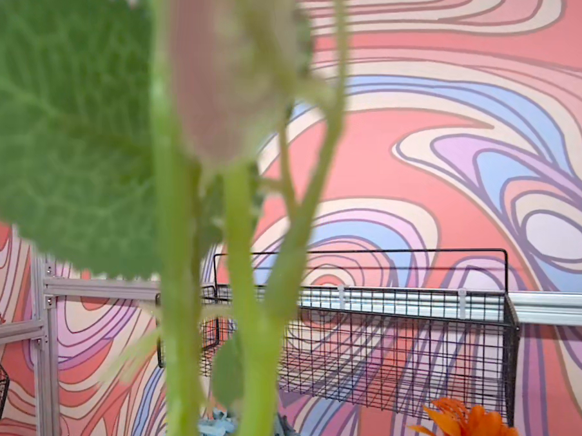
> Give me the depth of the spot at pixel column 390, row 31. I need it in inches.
25.5
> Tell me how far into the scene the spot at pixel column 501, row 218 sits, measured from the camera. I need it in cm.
57.9
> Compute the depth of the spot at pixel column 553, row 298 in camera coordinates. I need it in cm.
51.3
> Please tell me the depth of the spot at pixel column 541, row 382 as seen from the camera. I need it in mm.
549
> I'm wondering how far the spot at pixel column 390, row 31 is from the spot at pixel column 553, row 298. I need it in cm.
36.2
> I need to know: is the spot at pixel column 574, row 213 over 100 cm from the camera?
no
